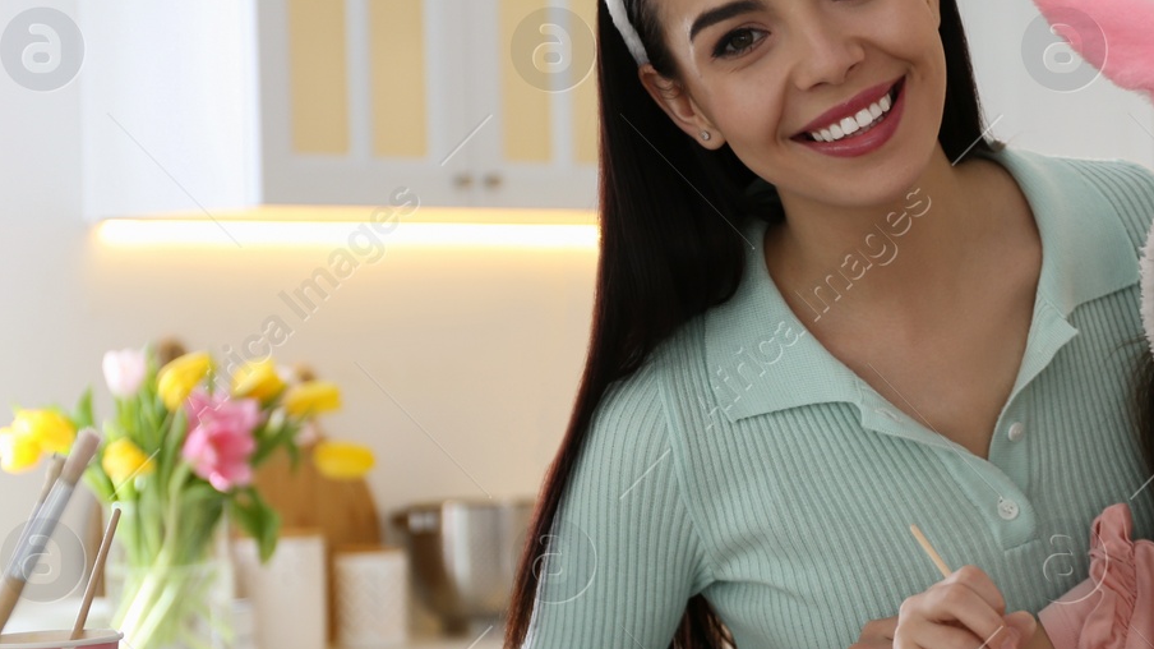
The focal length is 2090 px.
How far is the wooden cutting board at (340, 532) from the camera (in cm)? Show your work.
Opposite edges: (257, 471), (334, 644)
Physical size across the line of sight ≈ 29.1 cm
Size in the image = √((334 − 257)² + (644 − 471)²) = 189 px
Depth = focal length × physical size / size in the image = 2090 × 29.1 / 189 = 321.8 cm
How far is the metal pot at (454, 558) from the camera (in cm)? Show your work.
Opposite edges: (391, 521), (530, 521)
Physical size across the line of sight ≈ 21.5 cm
Size in the image = 530 − 391 = 139 px
Depth = focal length × physical size / size in the image = 2090 × 21.5 / 139 = 323.3 cm
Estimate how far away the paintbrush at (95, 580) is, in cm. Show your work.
Opposite edges: (117, 507), (75, 639)
Physical size across the line of sight ≈ 8.5 cm
Size in the image = √((117 − 75)² + (639 − 507)²) = 139 px
Depth = focal length × physical size / size in the image = 2090 × 8.5 / 139 = 127.8 cm
